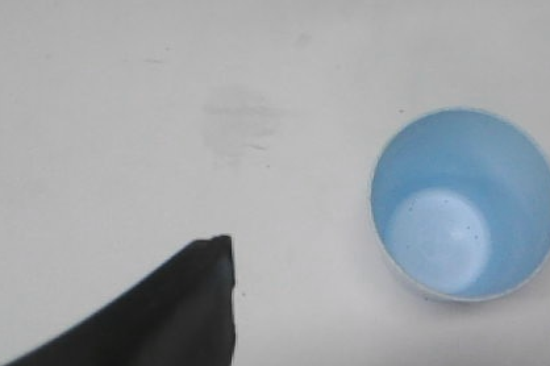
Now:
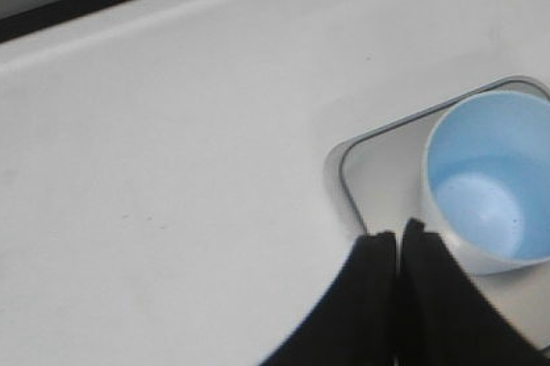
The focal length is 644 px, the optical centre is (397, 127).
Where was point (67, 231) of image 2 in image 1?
[348, 106]
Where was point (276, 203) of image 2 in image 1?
out of view
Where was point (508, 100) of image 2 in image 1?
out of view
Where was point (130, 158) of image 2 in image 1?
[419, 56]
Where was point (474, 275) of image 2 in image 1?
out of view
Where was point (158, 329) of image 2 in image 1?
[414, 229]
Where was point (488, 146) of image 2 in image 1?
out of view
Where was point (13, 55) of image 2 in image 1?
out of view
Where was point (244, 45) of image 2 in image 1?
out of view
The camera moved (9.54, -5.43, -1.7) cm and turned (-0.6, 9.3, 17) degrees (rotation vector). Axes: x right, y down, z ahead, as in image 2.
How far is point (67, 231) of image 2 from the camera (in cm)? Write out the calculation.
In image 1: (348, 106)
Lens distortion: small
Corrected for the turn = (348, 106) rotated by (0.6, -9.3, -17) degrees = (237, 130)
Shift in x = 237 − 67 = 170 px
Pixels from centre = 237 − 397 = -160 px
Depth = (focal length × move right − pixels from centre × move ahead) ÷ shift = (644 × 9.54 − (-160) × (-1.7)) ÷ 170 = (6143.76 − 272) ÷ 170 = 5871.76 ÷ 170 = 34.5 cm
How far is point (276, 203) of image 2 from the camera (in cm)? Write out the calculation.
In image 1: out of view, so can't triangulate
Depth by eye ≈ 37.1 cm
